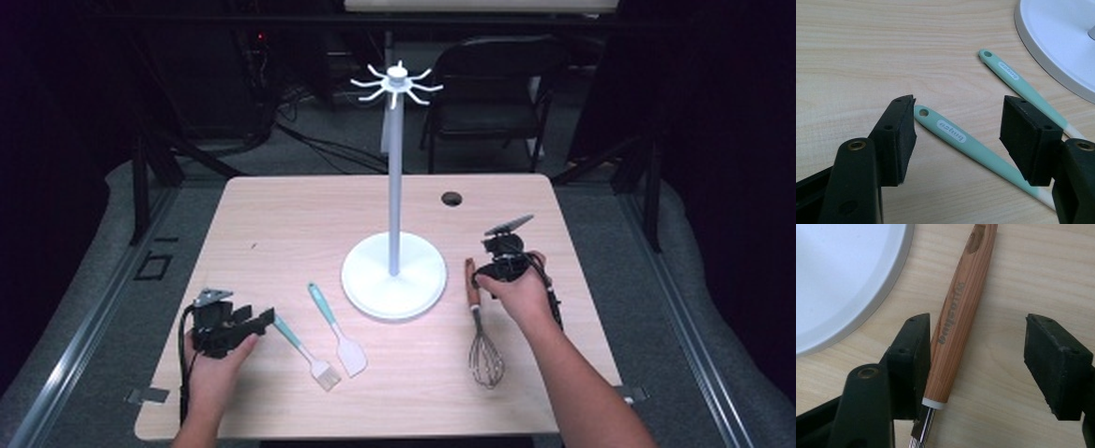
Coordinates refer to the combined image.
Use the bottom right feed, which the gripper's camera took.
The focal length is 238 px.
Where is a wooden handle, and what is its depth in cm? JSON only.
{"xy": [962, 306], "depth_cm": 13.8}
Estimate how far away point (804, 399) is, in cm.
16.6
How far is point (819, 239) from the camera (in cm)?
16.9
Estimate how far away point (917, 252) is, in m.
0.170
